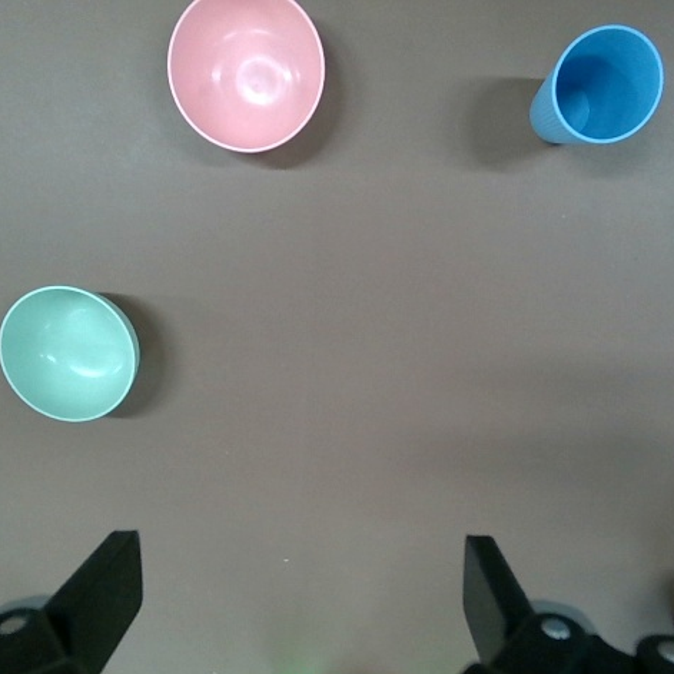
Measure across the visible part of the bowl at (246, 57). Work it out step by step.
Real span ≈ 13.4 cm
Opposite edges: (169, 76), (324, 76)
Span in the image = 324 − 169 = 155 px
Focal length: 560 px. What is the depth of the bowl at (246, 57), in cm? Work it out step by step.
Distance = focal length × real span / span in the image = 560 × 13.4 / 155 = 48.4 cm
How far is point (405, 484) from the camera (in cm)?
60.3
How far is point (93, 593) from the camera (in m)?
0.121
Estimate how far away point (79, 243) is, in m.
0.563
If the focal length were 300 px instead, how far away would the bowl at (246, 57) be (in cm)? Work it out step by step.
Distance = focal length × real span / span in the image = 300 × 13.4 / 155 = 25.9 cm
